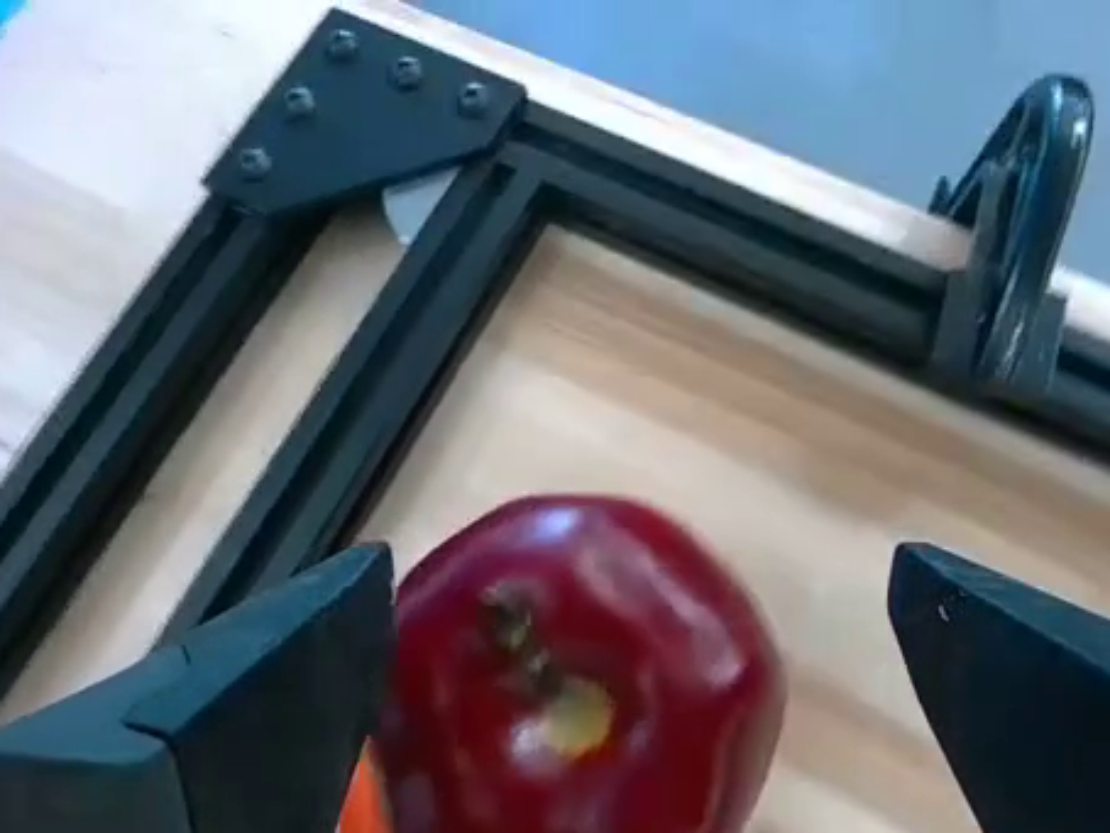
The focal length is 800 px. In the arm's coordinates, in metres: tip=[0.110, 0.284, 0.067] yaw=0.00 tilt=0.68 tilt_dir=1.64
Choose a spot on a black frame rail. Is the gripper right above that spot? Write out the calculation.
Black frame rail: at (409, 311)
Going straight down, the gripper lands at: (652, 586)
Gap right in the image ~ -0.054 m
Gap up in the image ~ 0.074 m
Image right, in the arm's axes = (cos(yaw), sin(yaw)) = (cos(0.00), sin(0.00)) = (1.000, 0.000)
Image up, in the arm's axes = (-sin(yaw), cos(yaw)) = (0.000, 1.000)
Move = gap right * image right + gap up * image up = -0.054 * (1.000, 0.000) + 0.074 * (0.000, 1.000) = (-0.054, 0.074) m
Target = tip + move = (0.110, 0.284) + (-0.054, 0.074) = (0.056, 0.358) m
Distance to move = sqrt((-0.054)**2 + 0.074**2) = 0.092 m
Lined up (within 0.02 m)? 0.092 >= 0.02, so no
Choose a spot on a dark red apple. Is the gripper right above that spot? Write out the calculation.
Dark red apple: at (575, 685)
Going straight down, the gripper lands at: (652, 586)
Gap right in the image ~ -0.010 m
Gap up in the image ~ -0.014 m
Image right, in the arm's axes = (cos(yaw), sin(yaw)) = (cos(0.00), sin(0.00)) = (1.000, 0.000)
Image up, in the arm's axes = (-sin(yaw), cos(yaw)) = (0.000, 1.000)
Move = gap right * image right + gap up * image up = -0.010 * (1.000, 0.000) + (-0.014) * (0.000, 1.000) = (-0.010, -0.014) m
Target = tip + move = (0.110, 0.284) + (-0.010, -0.014) = (0.100, 0.270) m
Distance to move = sqrt((-0.010)**2 + (-0.014)**2) = 0.017 m
Lined up (within 0.02 m)? 0.017 < 0.02, so yes
